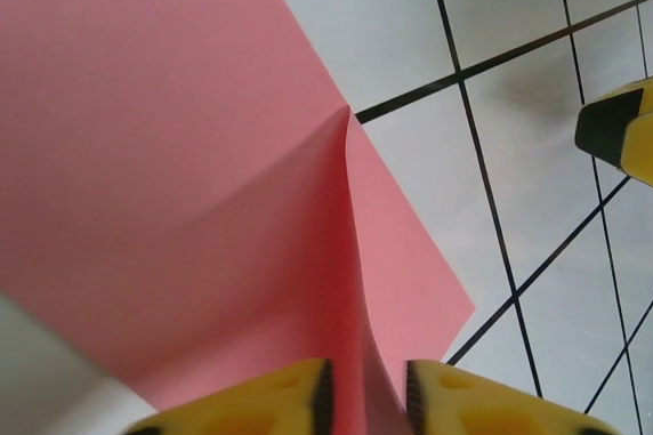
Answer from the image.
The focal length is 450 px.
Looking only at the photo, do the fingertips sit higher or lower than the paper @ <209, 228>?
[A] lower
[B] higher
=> A
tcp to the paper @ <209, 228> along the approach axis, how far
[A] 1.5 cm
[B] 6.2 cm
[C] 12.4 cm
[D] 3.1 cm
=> D
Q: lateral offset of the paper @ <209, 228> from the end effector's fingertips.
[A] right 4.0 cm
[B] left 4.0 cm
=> B
